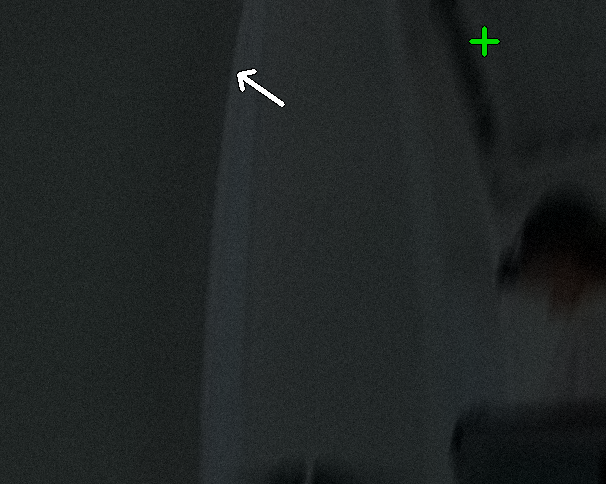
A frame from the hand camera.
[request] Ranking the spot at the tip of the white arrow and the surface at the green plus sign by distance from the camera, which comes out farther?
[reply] The surface at the green plus sign
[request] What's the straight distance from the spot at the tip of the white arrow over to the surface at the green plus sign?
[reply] 1.46 metres
